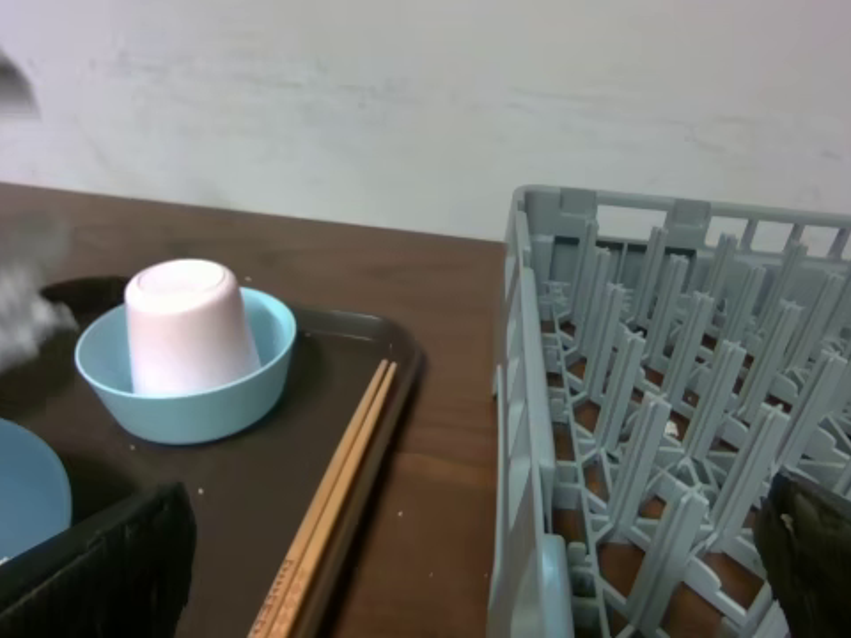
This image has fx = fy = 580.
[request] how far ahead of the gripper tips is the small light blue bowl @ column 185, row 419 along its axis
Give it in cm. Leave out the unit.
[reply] 18.4
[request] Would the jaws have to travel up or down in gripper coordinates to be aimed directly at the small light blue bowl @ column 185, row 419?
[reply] down
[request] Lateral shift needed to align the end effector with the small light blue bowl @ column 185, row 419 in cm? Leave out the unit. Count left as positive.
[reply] +15.2
